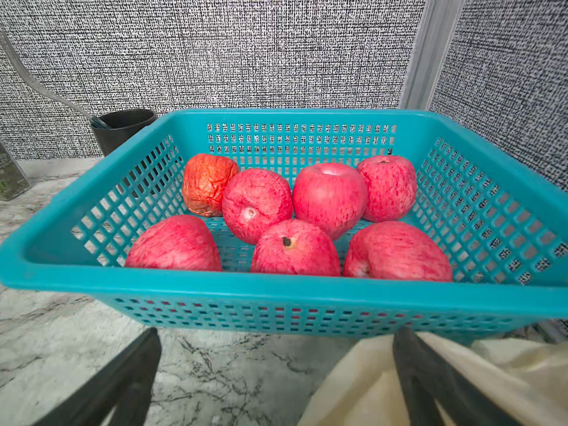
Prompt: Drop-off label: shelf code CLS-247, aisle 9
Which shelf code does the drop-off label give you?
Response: The shelf code is CLS-247.

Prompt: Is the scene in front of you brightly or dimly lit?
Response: The scene is brightly lit.

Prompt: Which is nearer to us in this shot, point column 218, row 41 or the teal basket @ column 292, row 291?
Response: The teal basket @ column 292, row 291 is in front.

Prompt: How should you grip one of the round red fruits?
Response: Gently, around its widest part

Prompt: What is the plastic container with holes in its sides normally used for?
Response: Holding and carrying items

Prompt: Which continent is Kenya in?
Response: Kenya is in Africa.

